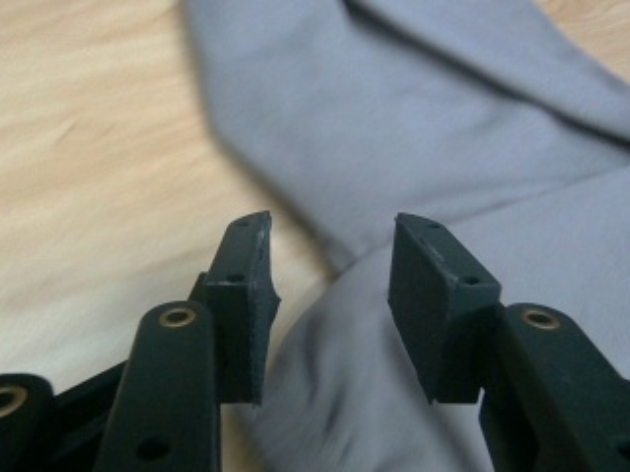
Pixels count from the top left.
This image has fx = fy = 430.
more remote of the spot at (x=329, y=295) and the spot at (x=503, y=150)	The spot at (x=503, y=150).
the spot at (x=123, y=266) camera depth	5.4 in.
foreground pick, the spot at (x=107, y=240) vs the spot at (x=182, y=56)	The spot at (x=107, y=240).
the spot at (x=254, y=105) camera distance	7.2 in.
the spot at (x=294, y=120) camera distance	7.1 in.
